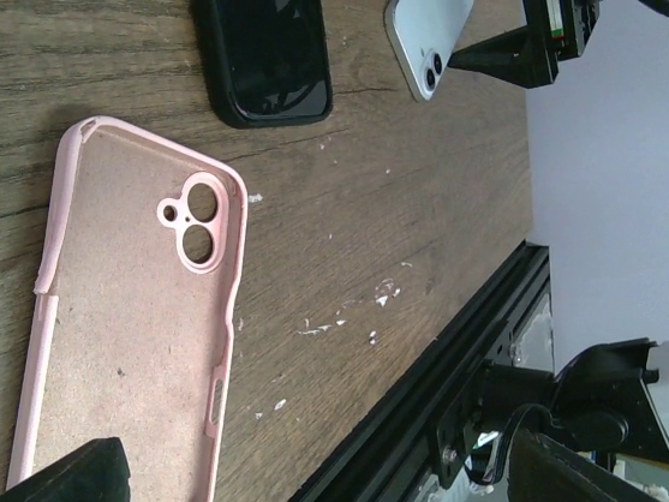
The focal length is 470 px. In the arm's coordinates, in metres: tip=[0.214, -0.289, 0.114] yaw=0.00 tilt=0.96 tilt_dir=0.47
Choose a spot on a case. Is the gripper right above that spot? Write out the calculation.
Case: at (130, 359)
Spot straight below the gripper: (80, 387)
Offset right in the image ≈ 0.018 m
Offset up in the image ≈ 0.006 m
Image right, in the arm's axes = (cos(yaw), sin(yaw)) = (cos(0.00), sin(0.00)) = (1.000, 0.000)
Image up, in the arm's axes = (-sin(yaw), cos(yaw)) = (0.000, 1.000)
Move = offset right × image right + offset up × image up = 0.018 × (1.000, 0.000) + 0.006 × (0.000, 1.000) = (0.018, 0.006) m
Target = tip + move = (0.214, -0.289) + (0.018, 0.006) = (0.232, -0.283) m
Distance to move = √(0.018² + 0.006²) = 0.019 m
Lined up (within 0.02 m)? 0.019 < 0.02, so yes
